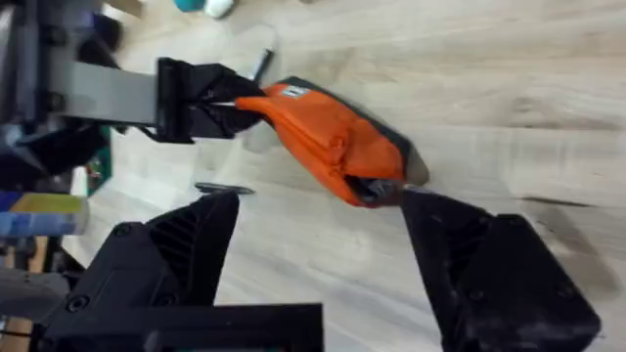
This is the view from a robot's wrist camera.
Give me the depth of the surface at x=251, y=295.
Roughly 49.5cm from the viewpoint.

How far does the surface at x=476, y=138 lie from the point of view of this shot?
Estimated at 32.3cm.

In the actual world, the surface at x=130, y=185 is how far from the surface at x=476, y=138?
Straight line: 73.6cm.

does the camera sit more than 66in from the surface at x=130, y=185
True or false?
false

